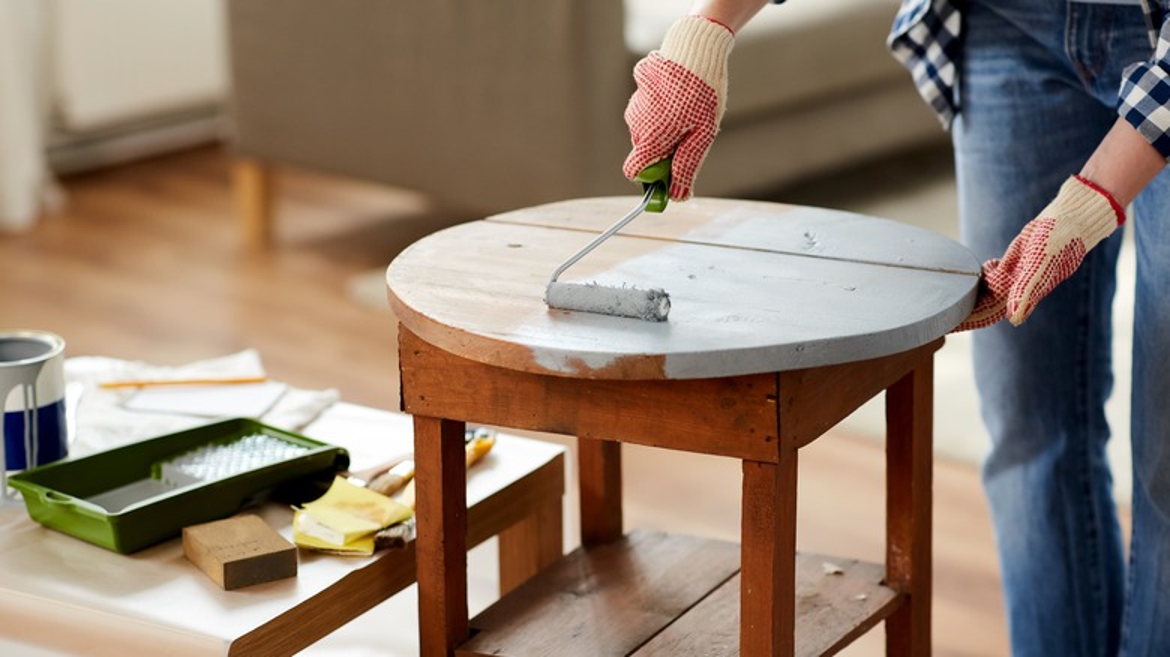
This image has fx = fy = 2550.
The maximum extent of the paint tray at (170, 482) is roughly 0.29 meters.
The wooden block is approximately 0.06 meters in width.
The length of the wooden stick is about 0.18 meters.
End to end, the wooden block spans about 0.10 meters.
